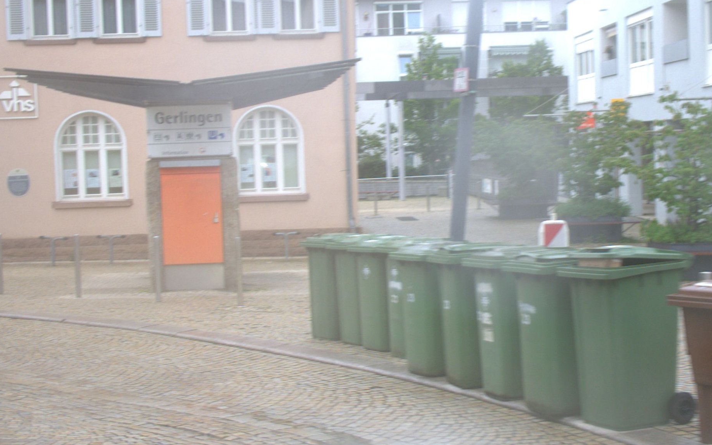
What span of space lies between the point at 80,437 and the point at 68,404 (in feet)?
5.56

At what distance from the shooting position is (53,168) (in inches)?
1176

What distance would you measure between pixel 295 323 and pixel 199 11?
50.8ft

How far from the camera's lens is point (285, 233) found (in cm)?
3024

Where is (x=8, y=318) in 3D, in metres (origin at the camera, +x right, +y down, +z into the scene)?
(-4.59, 1.26, 17.45)

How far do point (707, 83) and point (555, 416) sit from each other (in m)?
26.0

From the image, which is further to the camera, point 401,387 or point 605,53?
point 605,53

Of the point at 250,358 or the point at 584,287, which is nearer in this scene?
the point at 584,287

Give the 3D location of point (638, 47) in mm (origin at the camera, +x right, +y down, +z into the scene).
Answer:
(8628, -5315, 40437)

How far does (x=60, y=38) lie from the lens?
97.9 feet

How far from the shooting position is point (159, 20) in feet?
97.7

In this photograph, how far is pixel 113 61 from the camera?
2980 centimetres

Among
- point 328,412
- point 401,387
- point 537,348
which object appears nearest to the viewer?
point 537,348

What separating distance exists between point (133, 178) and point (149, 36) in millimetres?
3225

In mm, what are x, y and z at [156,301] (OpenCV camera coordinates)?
(-2946, 1156, 19589)

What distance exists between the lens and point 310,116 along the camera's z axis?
30185 millimetres

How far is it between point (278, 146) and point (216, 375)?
18602mm

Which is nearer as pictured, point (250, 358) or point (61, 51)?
point (250, 358)

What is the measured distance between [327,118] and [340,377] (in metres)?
19.1

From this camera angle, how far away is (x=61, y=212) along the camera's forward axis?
2995 cm

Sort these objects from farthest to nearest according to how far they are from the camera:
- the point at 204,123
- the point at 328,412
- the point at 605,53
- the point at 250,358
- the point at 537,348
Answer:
1. the point at 605,53
2. the point at 204,123
3. the point at 250,358
4. the point at 328,412
5. the point at 537,348

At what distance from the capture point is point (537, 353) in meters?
8.68

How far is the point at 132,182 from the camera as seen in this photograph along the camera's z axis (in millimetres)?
30314
